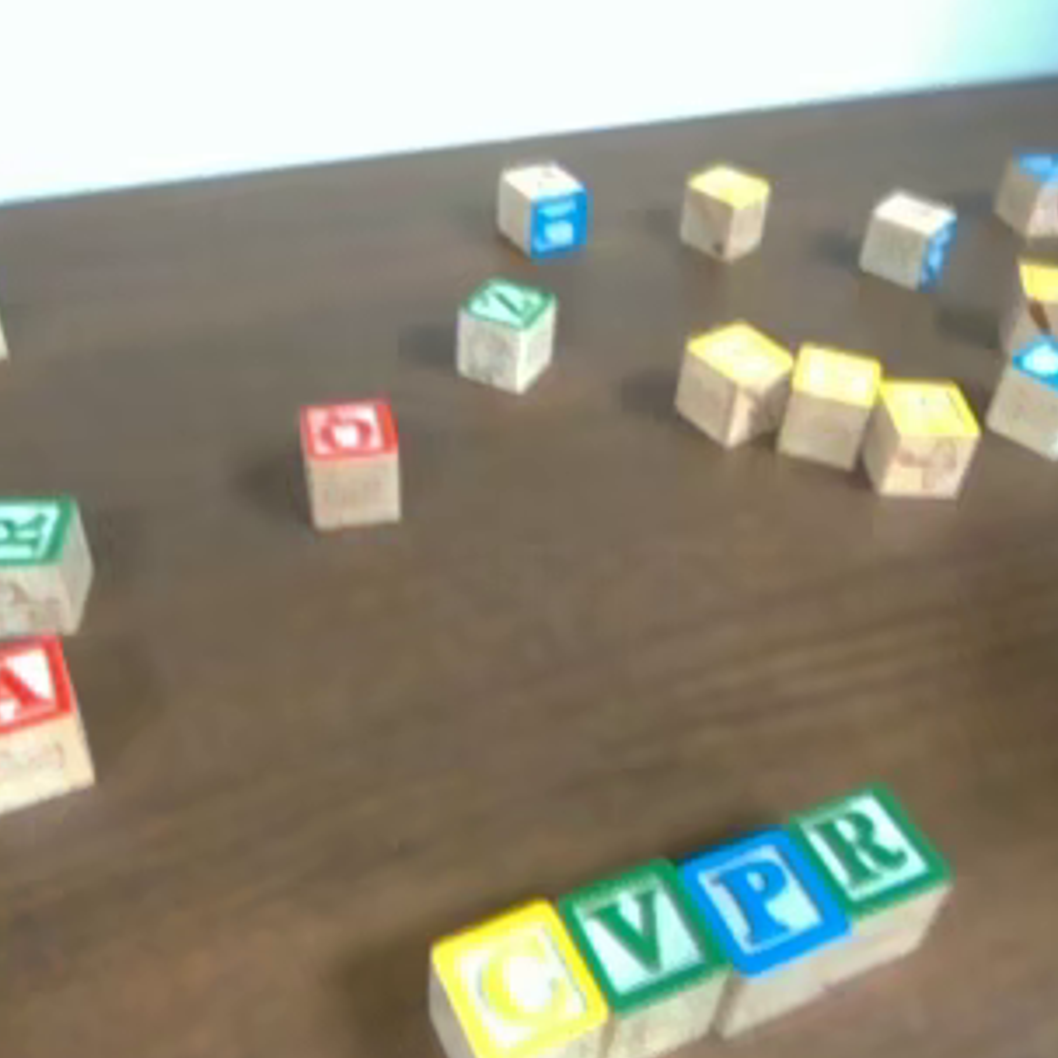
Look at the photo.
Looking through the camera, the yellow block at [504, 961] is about 25 centimetres away.
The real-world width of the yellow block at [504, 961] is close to 3 centimetres.
